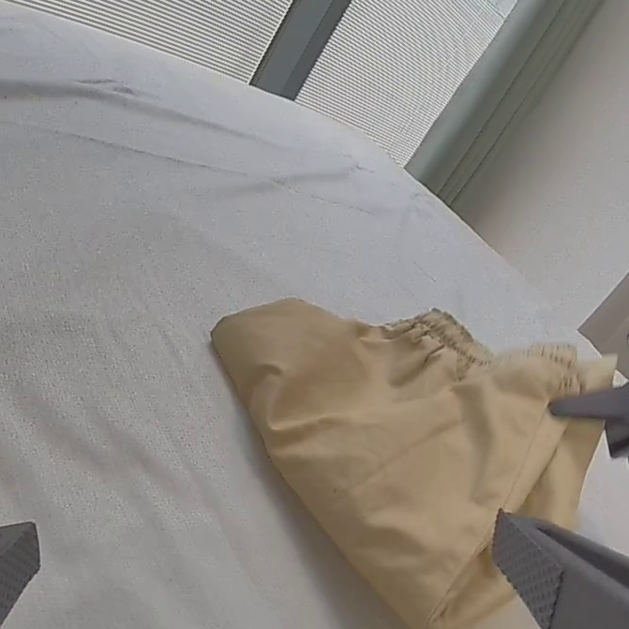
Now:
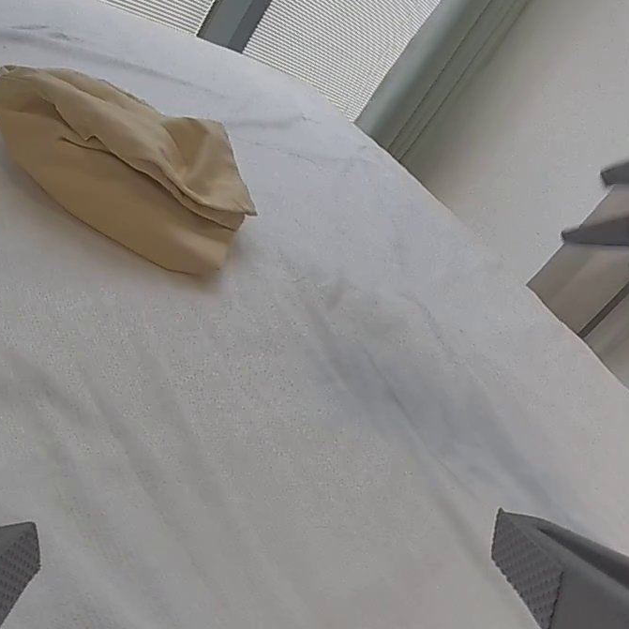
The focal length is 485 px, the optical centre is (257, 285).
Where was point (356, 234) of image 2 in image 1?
[418, 289]
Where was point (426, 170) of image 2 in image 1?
[479, 214]
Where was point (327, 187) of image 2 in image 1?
[387, 240]
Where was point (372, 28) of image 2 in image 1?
[421, 74]
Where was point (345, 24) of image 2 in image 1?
[394, 71]
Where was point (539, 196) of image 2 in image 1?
[590, 240]
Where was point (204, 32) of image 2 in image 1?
[257, 80]
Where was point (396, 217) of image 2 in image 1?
[453, 269]
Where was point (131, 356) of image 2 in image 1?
[219, 424]
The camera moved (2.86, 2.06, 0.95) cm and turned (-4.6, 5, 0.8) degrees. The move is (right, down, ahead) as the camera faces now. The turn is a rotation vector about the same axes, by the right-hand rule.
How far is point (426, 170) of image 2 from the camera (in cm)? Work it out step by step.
Match in image 1: (479, 214)
Lens distortion: too large to triangulate
Depth by eye ~ 201.8 cm
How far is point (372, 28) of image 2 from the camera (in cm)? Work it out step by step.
Match in image 1: (421, 74)
Lens distortion: too large to triangulate
Depth by eye ~ 160.0 cm
